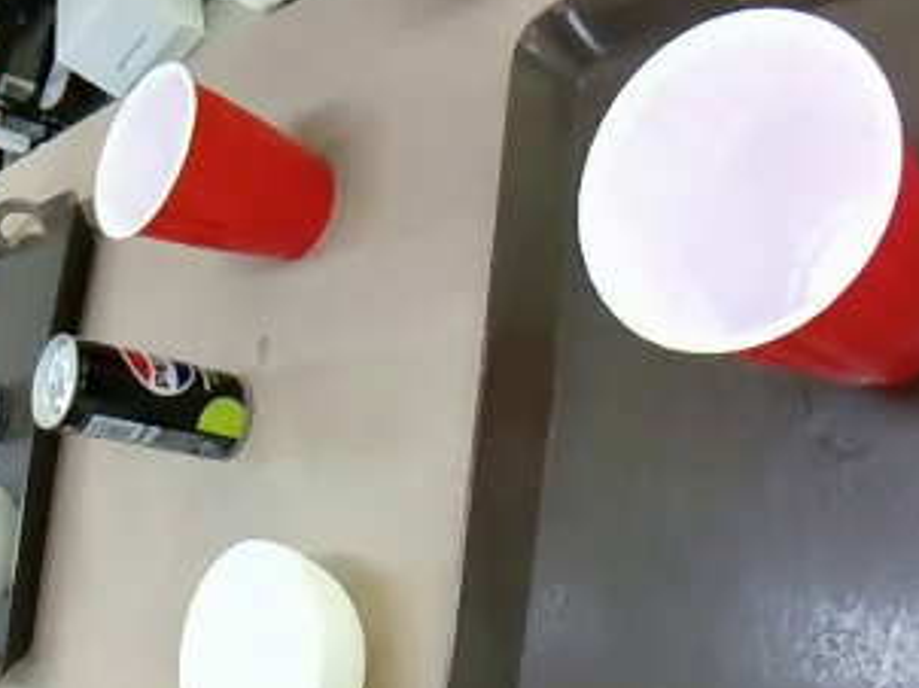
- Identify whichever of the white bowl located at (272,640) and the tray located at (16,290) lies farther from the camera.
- the tray
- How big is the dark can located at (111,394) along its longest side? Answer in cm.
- 12.6 cm
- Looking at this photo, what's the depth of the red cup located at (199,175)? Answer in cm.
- 53.3 cm
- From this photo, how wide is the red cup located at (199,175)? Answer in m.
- 0.079 m
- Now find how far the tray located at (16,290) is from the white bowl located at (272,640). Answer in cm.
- 53.7 cm
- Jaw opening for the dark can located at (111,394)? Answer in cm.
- 4.8 cm
